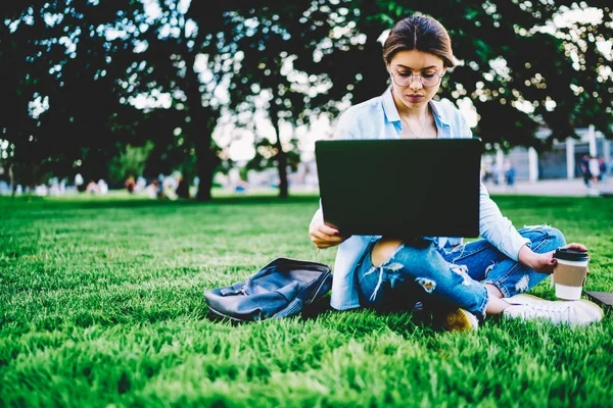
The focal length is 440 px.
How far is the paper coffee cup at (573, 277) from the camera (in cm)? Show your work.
Opposite edges: (570, 248), (570, 300)
Physical size ≈ 25.7 cm
Size in pixels = 300 - 248 = 52 px
Depth = focal length * physical size / size in pixels = 440 * 25.7 / 52 = 217.5 cm
